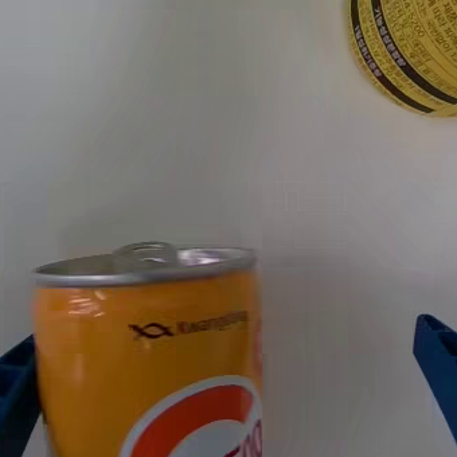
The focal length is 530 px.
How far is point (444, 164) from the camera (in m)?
0.176
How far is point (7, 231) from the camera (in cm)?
14.5
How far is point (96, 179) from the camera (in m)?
0.151
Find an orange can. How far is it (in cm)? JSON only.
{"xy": [149, 391], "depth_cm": 9.9}
